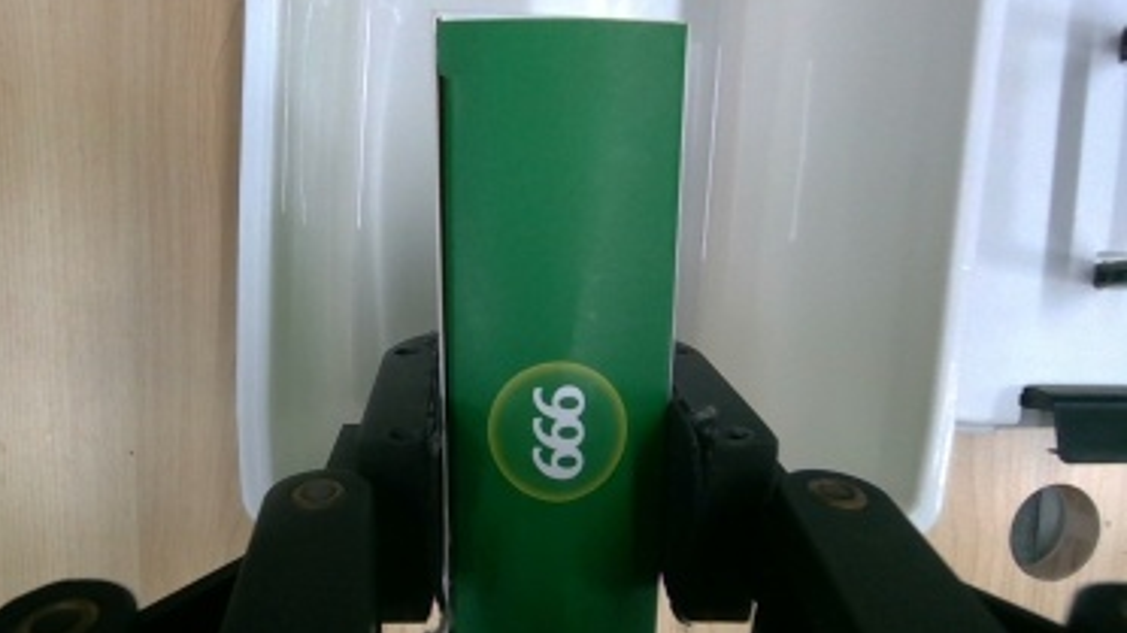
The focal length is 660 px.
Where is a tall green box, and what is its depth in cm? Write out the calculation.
Position in the image: (561, 89)
Endpoints: (446, 367), (668, 367)
Span in the image = 668 − 446 = 222 px
True span ≈ 2.8 cm
Distance = focal length × true span / span in the image = 660 × 2.8 / 222 = 8.3 cm
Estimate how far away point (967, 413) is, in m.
0.28
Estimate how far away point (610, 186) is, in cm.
7.8
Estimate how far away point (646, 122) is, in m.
0.08
